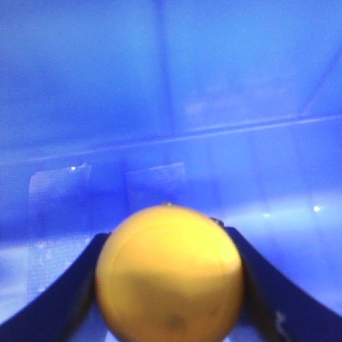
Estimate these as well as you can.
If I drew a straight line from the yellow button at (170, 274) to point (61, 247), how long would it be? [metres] ~0.106 m.
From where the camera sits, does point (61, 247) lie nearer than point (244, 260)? No.
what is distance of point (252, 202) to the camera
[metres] ~0.174 m.
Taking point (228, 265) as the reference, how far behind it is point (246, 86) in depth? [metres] ~0.071 m.
